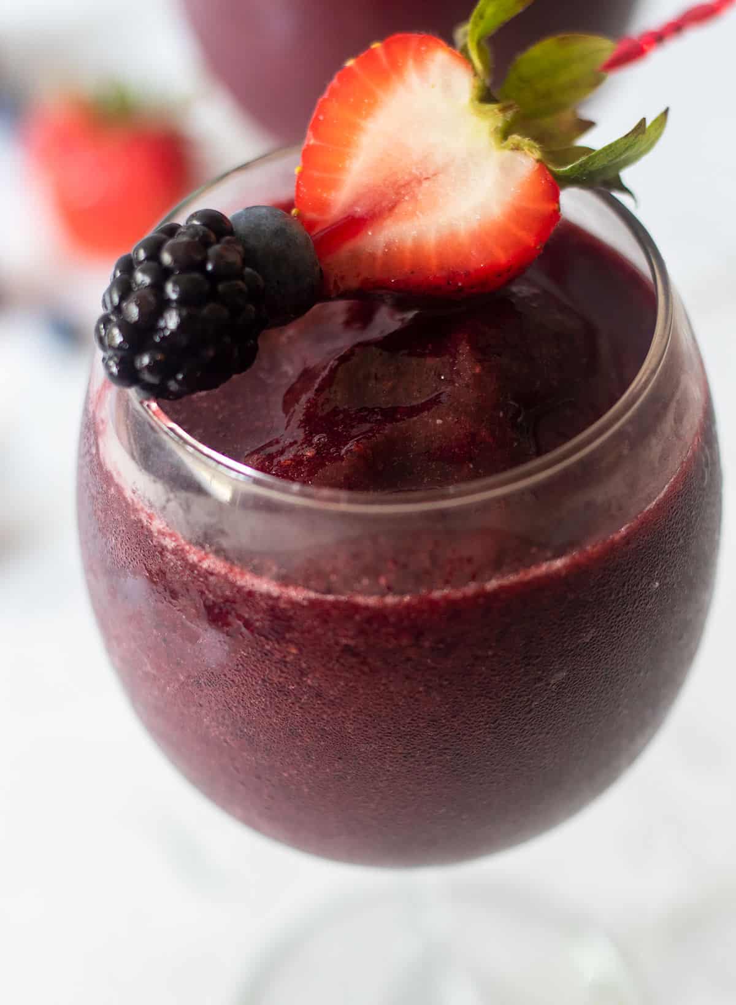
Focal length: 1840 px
Query: What depth does the camera see the strawberry half at? Measure in m. Use a full sentence.
Result: Seen from the camera, the strawberry half lies at a depth of 0.225 m.
Query: What depth does the camera see the blackberry located at (x=203, y=299) at? Measure in m. Use a full sentence.
Result: The image puts the blackberry located at (x=203, y=299) at a depth of 0.208 m.
Query: Identify whichever of the wine glass rim and the blurred strawberry in background lies farther from the camera. Use a full sentence.
Result: Between the wine glass rim and the blurred strawberry in background, the more distant from the lens is the blurred strawberry in background.
Query: Depth of the blueberry located at (x=279, y=259) from the viewer? Measure in m. Use a full sentence.
Result: The camera depth at the blueberry located at (x=279, y=259) is 0.218 m.
Query: Give me the depth of pixel (x=730, y=35). Measure in m. Use a full sentence.
Result: In this image, the depth of pixel (x=730, y=35) is roughly 0.430 m.
Query: Is pixel (x=365, y=128) at less than 0.1 m from the camera? True or false?
Result: false
Query: Tell me the distance from the viewpoint to pixel (x=164, y=802). Measure in m. Tell me briefly.
Result: From the lens, pixel (x=164, y=802) is about 0.311 m away.
